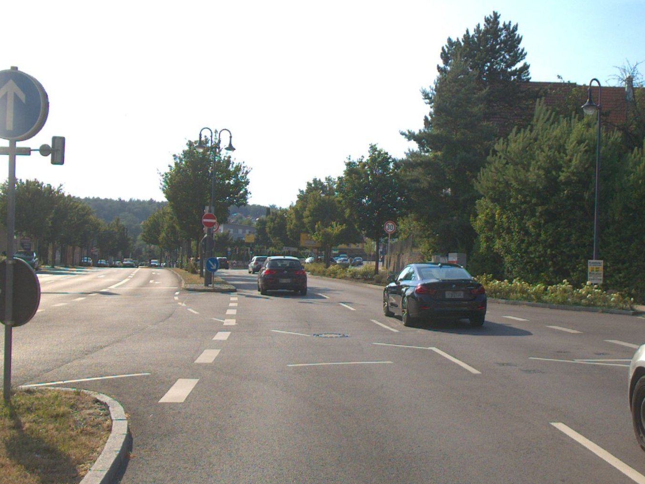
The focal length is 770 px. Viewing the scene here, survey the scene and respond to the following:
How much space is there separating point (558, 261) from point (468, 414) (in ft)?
74.2

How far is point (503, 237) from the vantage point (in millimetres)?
32042

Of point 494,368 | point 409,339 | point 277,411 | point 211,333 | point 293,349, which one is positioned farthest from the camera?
point 211,333

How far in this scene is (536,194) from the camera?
29005 millimetres

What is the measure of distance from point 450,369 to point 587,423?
337 cm

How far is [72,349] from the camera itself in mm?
12056

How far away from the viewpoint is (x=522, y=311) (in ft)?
71.8

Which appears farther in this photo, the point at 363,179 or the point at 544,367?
the point at 363,179

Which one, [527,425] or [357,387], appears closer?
[527,425]

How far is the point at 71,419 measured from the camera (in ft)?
21.7

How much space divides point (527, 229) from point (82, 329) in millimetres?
20086

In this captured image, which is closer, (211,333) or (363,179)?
(211,333)

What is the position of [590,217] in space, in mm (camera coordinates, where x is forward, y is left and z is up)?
(27158, -9611, 834)

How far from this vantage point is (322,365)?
10.7m

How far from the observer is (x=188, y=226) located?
5350 centimetres

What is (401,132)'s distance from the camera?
4254cm

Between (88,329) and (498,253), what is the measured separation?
21250 millimetres

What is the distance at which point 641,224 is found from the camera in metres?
24.8

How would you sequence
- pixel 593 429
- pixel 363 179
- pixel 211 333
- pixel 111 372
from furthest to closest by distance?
pixel 363 179
pixel 211 333
pixel 111 372
pixel 593 429

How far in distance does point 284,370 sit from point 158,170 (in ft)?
116

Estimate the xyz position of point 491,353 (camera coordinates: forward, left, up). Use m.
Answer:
(12.00, -2.66, -1.68)

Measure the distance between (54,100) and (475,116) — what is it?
43280mm

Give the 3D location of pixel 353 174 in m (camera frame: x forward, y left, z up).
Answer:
(42.69, -1.71, 3.58)
